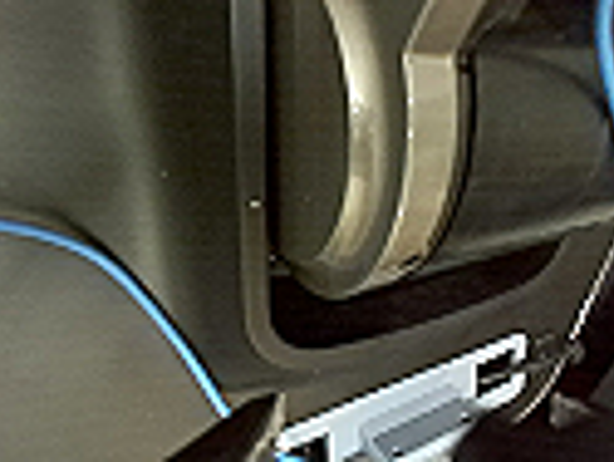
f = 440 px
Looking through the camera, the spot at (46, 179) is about 163 mm away.
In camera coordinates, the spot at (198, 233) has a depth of 181 mm.
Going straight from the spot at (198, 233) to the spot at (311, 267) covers 52 mm.
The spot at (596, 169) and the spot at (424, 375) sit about 170 mm from each other.
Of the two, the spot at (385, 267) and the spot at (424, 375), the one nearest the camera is the spot at (385, 267).
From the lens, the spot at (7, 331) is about 166 mm away.
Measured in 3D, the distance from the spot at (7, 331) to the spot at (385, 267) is 139 mm.
